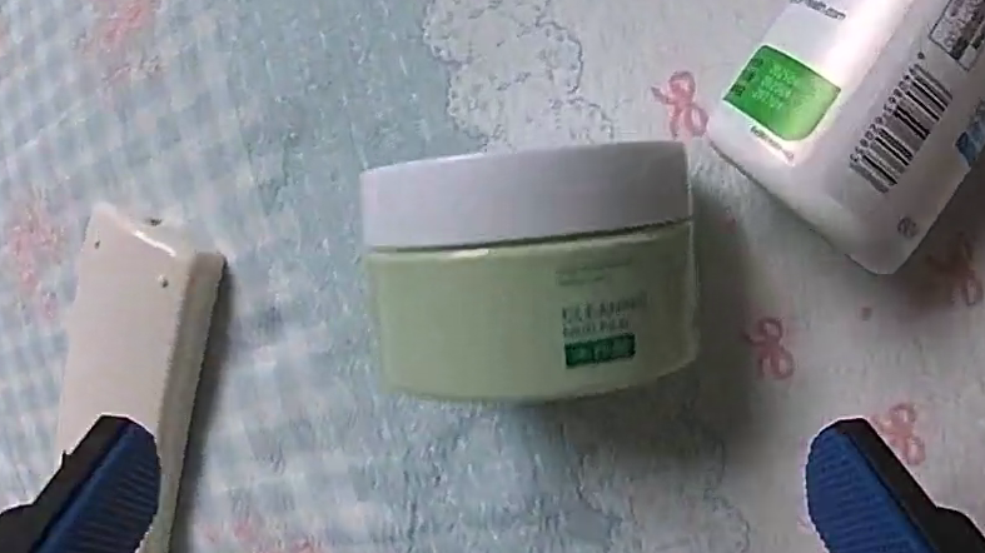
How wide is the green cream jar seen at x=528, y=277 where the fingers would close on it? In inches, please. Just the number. 1.7
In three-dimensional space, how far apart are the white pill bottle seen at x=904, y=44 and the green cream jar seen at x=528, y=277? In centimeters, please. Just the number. 7.7
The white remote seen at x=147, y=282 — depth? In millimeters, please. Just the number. 231
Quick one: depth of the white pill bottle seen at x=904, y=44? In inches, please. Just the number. 4.5
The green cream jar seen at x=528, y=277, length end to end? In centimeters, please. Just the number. 6.2
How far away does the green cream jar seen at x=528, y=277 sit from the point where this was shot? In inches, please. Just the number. 5.1
